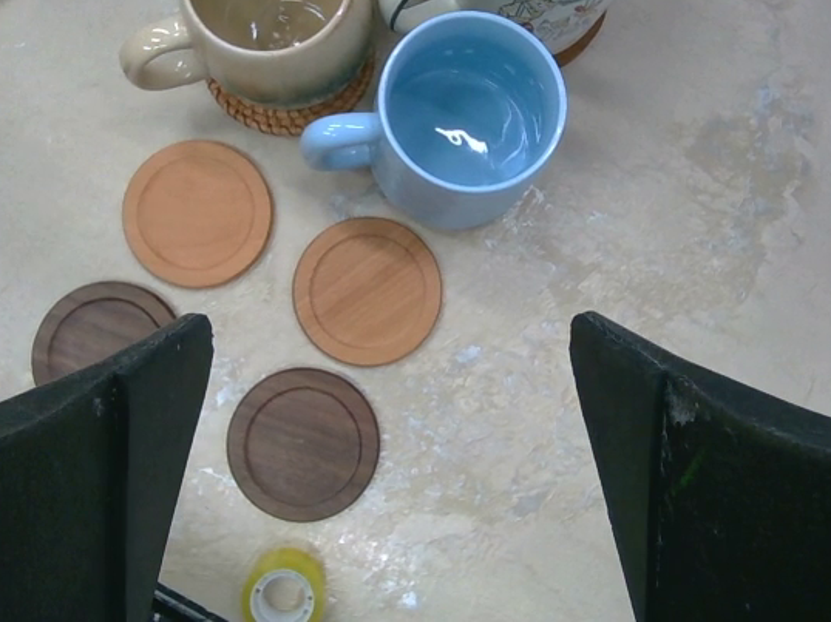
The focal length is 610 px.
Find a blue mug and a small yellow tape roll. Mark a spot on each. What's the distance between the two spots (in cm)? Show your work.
Blue mug: pixel (465, 127), depth ≈ 37.4 cm
Small yellow tape roll: pixel (286, 582), depth ≈ 35.0 cm
Gap in the image plane ≈ 29.0 cm
Depth gap = 37.4 − 35.0 = 2.4 cm
Total distance = √(gap in the image plane² + depth gap²) = √(29.0² + 2.4²) = 29.1 cm
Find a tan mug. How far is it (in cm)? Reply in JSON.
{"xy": [272, 20], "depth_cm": 37.1}
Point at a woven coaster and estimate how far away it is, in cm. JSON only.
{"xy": [272, 127], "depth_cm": 37.4}
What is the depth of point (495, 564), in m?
0.36
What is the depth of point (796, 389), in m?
0.38
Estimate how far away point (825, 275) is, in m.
0.39
